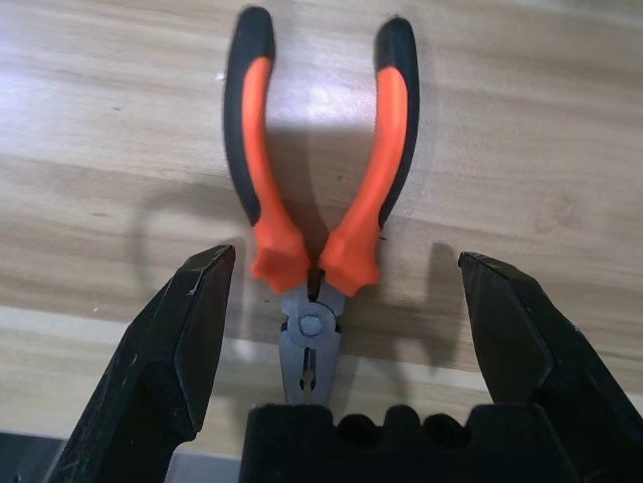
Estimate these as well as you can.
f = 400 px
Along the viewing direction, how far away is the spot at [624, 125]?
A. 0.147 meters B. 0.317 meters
A. 0.147 meters
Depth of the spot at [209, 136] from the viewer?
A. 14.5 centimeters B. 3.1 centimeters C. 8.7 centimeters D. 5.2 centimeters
A. 14.5 centimeters
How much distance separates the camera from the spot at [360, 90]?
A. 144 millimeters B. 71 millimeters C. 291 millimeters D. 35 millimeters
A. 144 millimeters
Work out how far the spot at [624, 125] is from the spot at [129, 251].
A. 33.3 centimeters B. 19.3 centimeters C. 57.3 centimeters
B. 19.3 centimeters
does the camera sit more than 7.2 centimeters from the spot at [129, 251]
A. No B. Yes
B. Yes
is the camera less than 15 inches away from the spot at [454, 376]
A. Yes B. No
A. Yes
